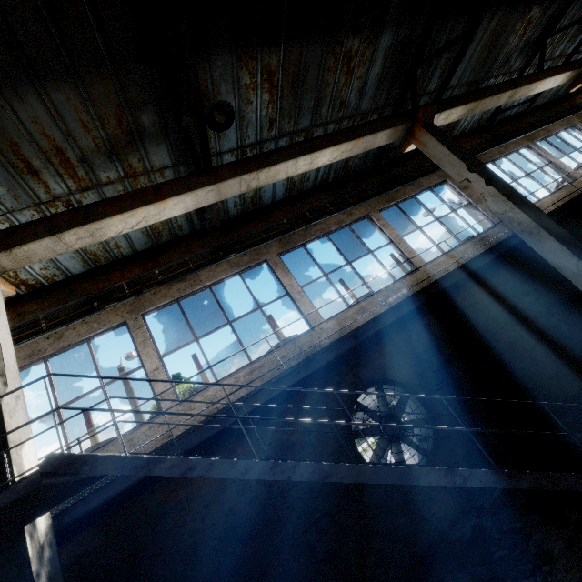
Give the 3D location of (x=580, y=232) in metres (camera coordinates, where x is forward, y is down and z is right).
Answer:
(10.86, -2.19, 10.81)

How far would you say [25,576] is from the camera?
9.49 ft

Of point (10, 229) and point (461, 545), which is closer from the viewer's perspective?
point (10, 229)

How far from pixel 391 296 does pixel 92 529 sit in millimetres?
8516

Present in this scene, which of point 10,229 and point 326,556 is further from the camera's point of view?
point 326,556

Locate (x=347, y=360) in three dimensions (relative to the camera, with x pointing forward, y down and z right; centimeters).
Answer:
(733, 175, 143)

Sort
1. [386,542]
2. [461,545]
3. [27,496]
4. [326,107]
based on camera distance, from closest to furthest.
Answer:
1. [27,496]
2. [461,545]
3. [386,542]
4. [326,107]

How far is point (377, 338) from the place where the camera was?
24.5 ft

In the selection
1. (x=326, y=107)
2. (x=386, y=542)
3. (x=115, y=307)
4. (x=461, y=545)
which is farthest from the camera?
(x=326, y=107)

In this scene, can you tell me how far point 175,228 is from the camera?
845 cm

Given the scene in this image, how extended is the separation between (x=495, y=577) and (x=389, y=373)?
12.6ft

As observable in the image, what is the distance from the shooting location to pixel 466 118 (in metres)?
12.5

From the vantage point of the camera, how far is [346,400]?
7023 mm

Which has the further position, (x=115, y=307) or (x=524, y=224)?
(x=115, y=307)

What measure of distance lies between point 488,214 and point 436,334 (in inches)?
229

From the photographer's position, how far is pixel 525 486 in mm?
2490

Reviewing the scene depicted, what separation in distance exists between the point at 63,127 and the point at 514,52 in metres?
14.6

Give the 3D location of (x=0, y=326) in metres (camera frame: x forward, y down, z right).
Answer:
(4.28, 0.52, -4.27)

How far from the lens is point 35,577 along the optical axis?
291 cm

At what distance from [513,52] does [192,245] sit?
13425 millimetres

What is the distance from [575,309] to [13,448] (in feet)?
44.2

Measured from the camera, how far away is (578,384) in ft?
25.9

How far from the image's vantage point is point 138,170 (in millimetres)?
6555
